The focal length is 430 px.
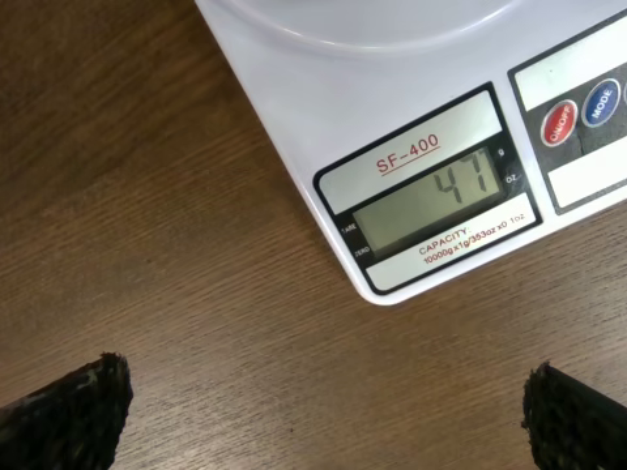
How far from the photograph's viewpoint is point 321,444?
20.7 cm

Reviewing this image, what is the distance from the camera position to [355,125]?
0.470ft

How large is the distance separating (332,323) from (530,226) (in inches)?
3.59

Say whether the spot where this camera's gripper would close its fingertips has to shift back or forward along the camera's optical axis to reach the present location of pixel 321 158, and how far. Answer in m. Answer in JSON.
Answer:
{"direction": "forward", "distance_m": 0.053}

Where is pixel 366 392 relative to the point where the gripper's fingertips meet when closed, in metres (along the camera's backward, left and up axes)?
(-0.102, -0.021, -0.040)

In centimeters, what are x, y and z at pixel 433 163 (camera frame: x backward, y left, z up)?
(-14.7, -4.2, 2.5)

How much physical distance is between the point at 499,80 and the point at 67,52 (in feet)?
0.533

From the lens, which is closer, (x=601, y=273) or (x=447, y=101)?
(x=447, y=101)

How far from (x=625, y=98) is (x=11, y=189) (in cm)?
24.1

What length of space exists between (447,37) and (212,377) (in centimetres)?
17.4

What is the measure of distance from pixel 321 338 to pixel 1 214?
151 mm

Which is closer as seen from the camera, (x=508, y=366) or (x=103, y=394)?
(x=103, y=394)

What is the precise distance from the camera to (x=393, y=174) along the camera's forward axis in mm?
148

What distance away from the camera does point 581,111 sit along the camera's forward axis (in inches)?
5.42

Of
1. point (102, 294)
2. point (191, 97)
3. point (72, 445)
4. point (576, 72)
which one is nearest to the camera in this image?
point (72, 445)

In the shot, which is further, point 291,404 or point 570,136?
point 291,404

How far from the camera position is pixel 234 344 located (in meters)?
0.197

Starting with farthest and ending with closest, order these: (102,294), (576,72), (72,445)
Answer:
(102,294) → (576,72) → (72,445)

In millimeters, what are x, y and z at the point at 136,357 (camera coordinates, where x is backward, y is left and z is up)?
(-204, 83, -58)

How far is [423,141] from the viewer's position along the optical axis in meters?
0.144

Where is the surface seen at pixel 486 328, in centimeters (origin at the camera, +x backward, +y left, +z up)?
(-18.2, -7.6, -4.1)

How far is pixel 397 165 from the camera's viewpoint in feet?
0.483

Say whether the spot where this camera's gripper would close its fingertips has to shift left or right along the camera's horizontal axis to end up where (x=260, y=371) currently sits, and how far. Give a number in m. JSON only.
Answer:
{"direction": "left", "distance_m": 0.028}

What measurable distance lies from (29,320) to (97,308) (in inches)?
1.38

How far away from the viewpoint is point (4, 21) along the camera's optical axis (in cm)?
16.9

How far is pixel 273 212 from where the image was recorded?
17.8cm

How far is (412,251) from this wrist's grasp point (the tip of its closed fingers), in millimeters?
77
